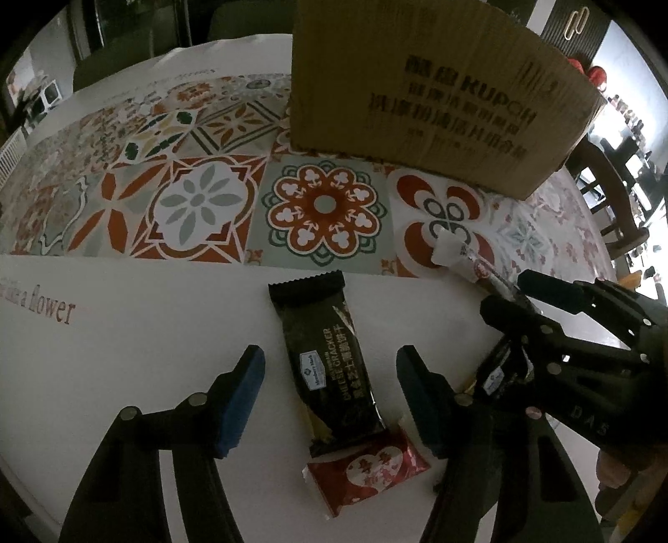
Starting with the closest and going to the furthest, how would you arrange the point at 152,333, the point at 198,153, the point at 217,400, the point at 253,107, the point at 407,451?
the point at 217,400
the point at 407,451
the point at 152,333
the point at 198,153
the point at 253,107

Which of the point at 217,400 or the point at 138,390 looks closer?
the point at 217,400

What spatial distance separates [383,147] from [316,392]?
0.555 ft

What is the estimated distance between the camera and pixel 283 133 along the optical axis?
19.1 centimetres

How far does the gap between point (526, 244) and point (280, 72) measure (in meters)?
0.351

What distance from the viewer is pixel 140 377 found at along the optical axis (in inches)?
4.27

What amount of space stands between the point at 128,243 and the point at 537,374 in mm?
248

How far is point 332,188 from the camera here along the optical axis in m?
0.170

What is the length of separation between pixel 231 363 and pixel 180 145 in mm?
195

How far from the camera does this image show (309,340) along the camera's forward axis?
0.392ft

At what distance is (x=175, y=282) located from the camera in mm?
132

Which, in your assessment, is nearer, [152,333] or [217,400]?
[217,400]

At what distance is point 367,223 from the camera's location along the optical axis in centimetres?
16.1

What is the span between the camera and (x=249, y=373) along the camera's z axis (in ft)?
0.310

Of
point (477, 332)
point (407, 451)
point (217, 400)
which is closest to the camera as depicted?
point (217, 400)

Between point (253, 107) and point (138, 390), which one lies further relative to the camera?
point (253, 107)

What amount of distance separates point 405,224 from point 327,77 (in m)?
0.110

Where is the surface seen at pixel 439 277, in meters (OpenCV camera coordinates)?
(0.069, -0.004, 0.152)

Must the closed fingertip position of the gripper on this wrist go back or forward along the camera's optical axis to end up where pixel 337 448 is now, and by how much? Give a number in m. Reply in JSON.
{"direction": "back", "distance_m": 0.028}

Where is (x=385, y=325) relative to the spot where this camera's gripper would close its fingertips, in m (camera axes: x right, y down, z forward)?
(0.030, -0.012, 0.006)

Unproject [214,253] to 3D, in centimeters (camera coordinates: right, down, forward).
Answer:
(-7.0, -1.8, 14.2)

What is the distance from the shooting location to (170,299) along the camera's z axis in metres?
0.128

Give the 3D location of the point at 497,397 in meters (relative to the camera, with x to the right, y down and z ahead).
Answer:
(0.097, 0.066, 0.116)

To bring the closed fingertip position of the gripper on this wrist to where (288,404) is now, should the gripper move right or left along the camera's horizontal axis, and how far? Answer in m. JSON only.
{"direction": "left", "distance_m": 0.021}

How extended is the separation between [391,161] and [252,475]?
228mm

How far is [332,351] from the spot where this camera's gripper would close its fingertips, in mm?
12

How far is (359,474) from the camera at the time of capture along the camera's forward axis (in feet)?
0.292
